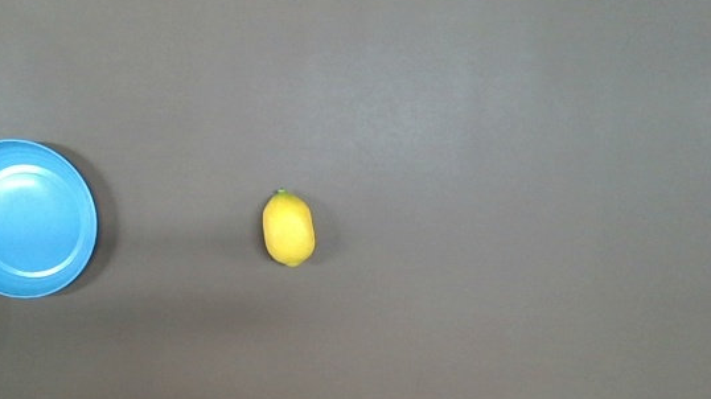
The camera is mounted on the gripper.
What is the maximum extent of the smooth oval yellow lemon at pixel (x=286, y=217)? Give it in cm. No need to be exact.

roughly 9 centimetres

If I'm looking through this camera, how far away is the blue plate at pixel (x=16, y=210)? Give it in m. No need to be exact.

roughly 0.64 metres

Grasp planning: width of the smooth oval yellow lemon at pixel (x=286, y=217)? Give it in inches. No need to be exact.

roughly 2 inches

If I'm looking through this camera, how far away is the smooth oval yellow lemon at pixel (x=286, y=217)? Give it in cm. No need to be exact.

roughly 58 centimetres

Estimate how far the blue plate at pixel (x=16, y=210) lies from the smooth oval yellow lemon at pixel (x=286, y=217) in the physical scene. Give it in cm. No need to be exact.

roughly 34 centimetres

